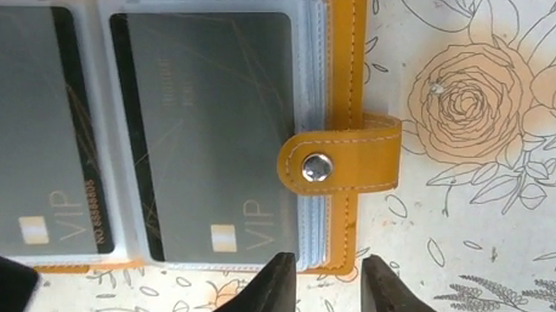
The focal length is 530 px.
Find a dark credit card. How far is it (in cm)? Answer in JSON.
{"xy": [205, 62], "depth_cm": 15.7}
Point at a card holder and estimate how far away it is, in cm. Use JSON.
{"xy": [105, 111], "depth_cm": 16.6}
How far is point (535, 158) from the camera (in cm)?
17.9
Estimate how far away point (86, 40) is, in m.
0.157
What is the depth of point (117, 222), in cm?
18.5
